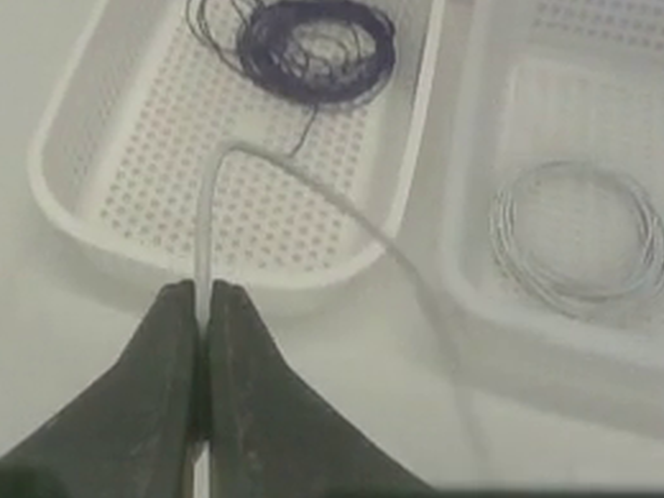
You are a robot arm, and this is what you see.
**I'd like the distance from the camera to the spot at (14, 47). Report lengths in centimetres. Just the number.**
77.8

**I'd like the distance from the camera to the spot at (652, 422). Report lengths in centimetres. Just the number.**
65.8

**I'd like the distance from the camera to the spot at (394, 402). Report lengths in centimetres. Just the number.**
64.3

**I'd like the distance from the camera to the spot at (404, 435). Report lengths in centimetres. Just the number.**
63.2

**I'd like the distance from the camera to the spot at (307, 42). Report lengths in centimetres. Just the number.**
80.3

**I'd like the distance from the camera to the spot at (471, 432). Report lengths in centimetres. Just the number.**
63.9

